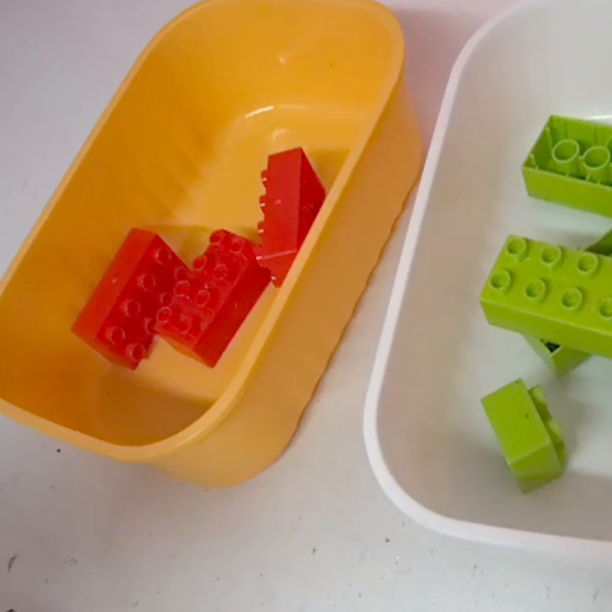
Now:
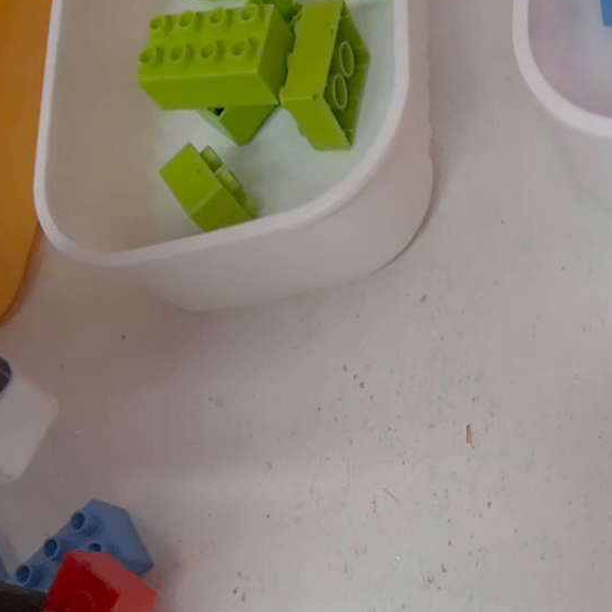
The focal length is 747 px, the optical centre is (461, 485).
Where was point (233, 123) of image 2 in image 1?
[562, 358]
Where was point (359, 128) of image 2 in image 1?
out of view
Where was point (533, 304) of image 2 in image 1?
out of view
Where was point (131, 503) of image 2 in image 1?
out of view
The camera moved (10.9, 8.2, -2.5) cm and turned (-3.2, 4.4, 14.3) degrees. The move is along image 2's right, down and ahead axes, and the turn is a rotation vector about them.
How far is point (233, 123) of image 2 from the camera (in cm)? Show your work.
In image 1: (562, 358)
Lens distortion: small, but non-square pixels can throw off triangulation
Depth by eye ~ 34.7 cm
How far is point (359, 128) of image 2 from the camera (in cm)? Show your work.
In image 1: out of view, so can't triangulate
Depth by eye ~ 34.5 cm
